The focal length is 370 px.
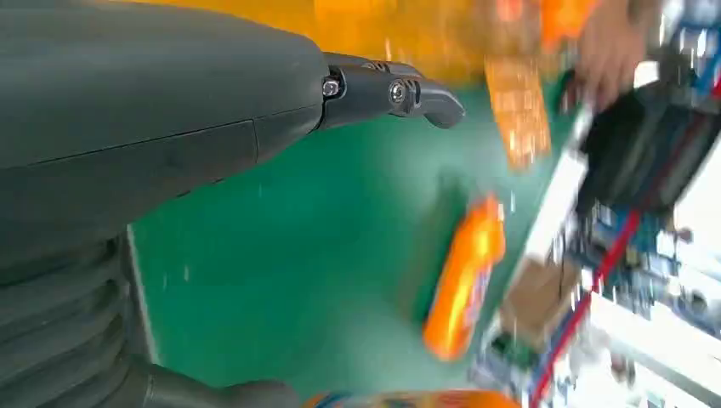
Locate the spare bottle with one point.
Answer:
(463, 285)

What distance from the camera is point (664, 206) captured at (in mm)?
1345

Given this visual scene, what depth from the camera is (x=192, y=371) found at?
11.65 inches

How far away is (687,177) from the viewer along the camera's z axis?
4.224 ft

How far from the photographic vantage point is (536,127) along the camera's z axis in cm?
43.2

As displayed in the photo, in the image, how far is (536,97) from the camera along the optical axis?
441mm
